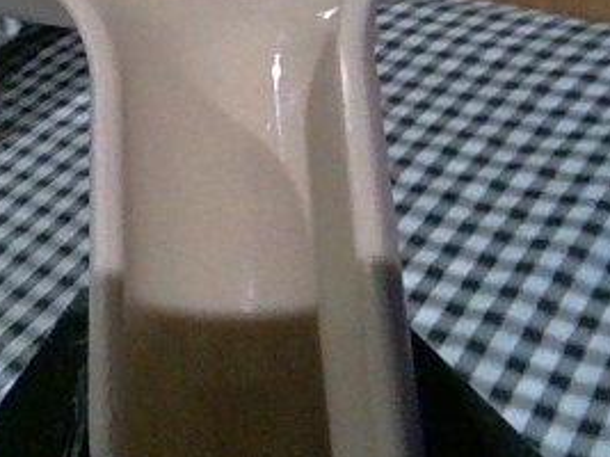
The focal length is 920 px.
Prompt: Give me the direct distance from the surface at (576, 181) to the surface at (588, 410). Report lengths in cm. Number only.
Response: 15.9

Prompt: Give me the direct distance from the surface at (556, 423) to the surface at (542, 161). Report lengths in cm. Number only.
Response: 18.5

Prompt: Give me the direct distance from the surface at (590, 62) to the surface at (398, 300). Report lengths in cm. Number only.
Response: 61.1

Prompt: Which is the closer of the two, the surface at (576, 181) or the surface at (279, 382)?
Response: surface at (279, 382)

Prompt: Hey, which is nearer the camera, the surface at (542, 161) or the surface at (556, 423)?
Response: surface at (556, 423)

